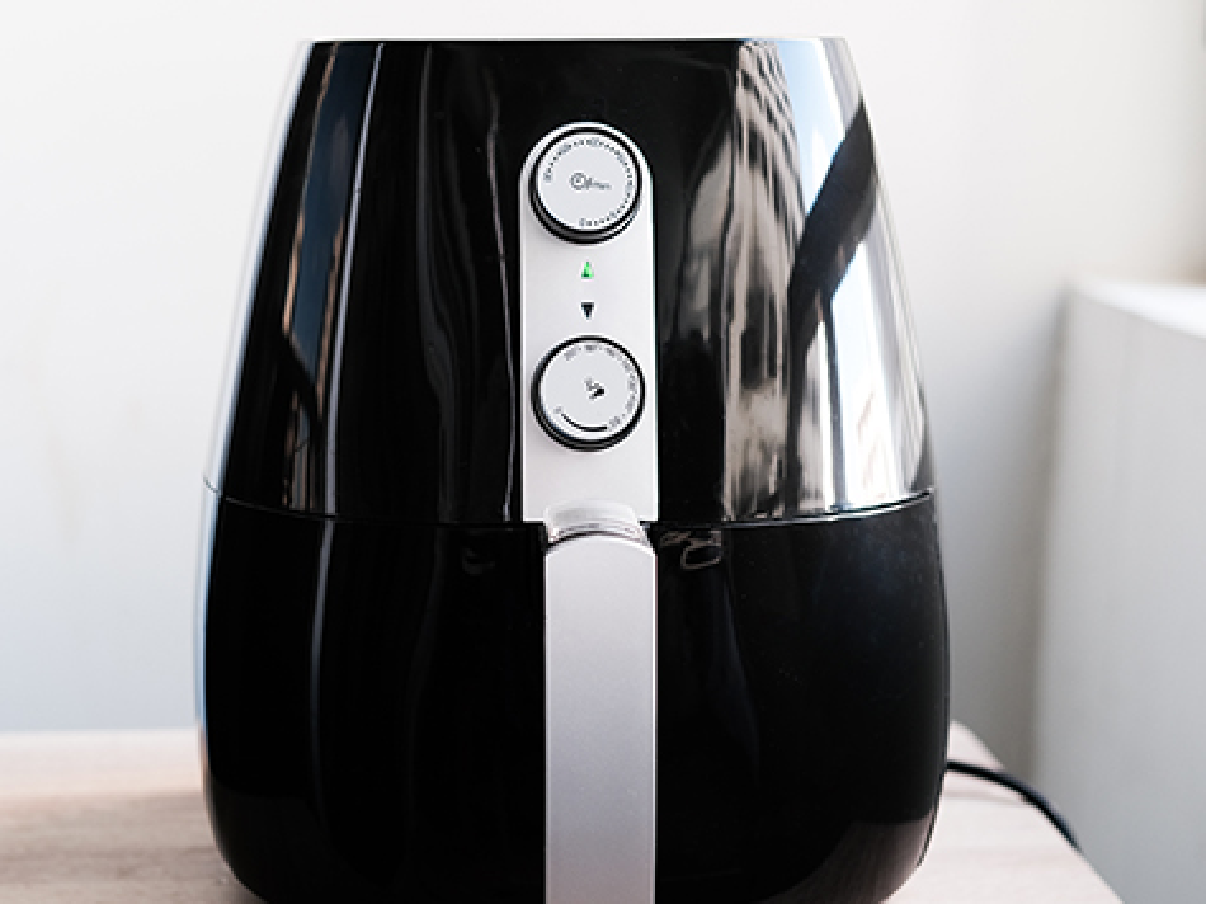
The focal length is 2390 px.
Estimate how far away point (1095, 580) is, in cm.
133.6
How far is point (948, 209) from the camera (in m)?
1.365
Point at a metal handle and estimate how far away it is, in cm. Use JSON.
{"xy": [600, 737], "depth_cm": 79.5}
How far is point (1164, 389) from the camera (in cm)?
122.4
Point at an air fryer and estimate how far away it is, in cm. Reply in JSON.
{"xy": [575, 514], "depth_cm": 81.5}
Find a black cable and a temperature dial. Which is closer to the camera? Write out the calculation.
Black cable: at (1019, 791), depth ≈ 105.3 cm
Temperature dial: at (585, 184), depth ≈ 81.4 cm
Compare the depths: 81.4 < 105.3
Closer: temperature dial
